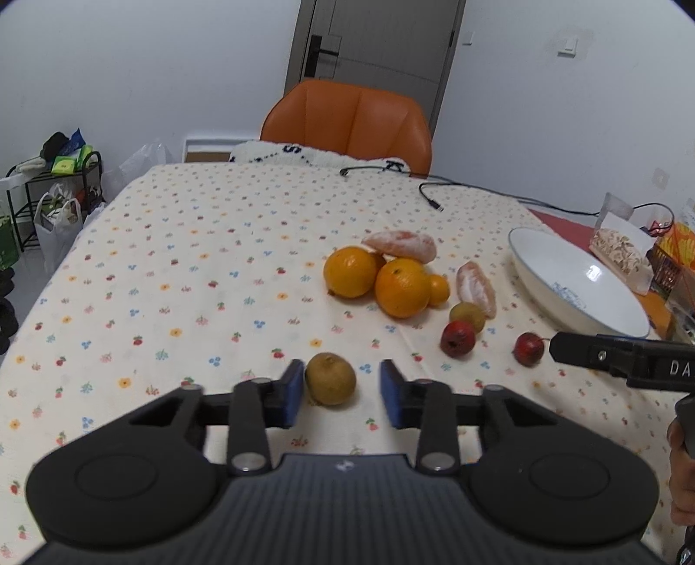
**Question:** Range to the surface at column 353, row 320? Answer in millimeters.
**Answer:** It's about 222 millimeters away.

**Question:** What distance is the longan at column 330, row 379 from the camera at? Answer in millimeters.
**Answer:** About 155 millimeters from the camera.

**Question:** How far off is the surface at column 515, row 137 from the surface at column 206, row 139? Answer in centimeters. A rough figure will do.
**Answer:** My estimate is 147 centimeters.

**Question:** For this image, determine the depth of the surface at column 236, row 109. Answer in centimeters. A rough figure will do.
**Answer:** Somewhere near 139 centimeters.

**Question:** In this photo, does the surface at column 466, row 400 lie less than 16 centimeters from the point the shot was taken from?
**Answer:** yes

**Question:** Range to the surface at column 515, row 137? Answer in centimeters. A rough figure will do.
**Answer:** It's roughly 111 centimeters from the lens.

